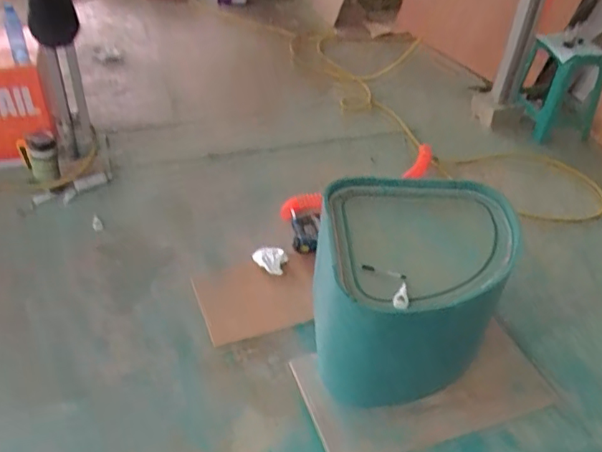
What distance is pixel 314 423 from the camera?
1.50 metres

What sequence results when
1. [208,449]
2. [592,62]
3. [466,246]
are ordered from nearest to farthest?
[208,449] → [466,246] → [592,62]

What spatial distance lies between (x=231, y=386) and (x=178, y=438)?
205mm

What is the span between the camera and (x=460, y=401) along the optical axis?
156.3cm

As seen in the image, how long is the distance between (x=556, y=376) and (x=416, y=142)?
3.762 feet

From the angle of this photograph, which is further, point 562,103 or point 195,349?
point 562,103

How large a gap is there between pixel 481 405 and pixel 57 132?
1.82 meters

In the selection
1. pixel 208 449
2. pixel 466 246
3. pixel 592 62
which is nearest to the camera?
pixel 208 449

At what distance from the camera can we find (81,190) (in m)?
2.23

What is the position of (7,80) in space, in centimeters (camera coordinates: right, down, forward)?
(-120.1, -59.4, 224.4)

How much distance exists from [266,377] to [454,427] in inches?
21.29

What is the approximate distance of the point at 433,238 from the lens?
5.423ft

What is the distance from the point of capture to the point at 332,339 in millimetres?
1527

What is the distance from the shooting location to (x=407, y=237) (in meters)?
1.67

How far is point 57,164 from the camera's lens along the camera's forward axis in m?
2.34

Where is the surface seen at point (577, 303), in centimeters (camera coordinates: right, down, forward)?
(97.1, 27.1, 192.6)

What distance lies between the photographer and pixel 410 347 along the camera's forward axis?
1.41 metres

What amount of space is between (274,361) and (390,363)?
0.38 m

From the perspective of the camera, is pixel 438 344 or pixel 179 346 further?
pixel 179 346

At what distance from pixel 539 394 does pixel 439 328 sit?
0.49m

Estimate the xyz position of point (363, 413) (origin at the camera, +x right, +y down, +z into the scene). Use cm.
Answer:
(17.4, 52.0, 152.0)

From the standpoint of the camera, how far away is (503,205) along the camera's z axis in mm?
1595

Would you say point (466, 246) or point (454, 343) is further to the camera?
point (466, 246)
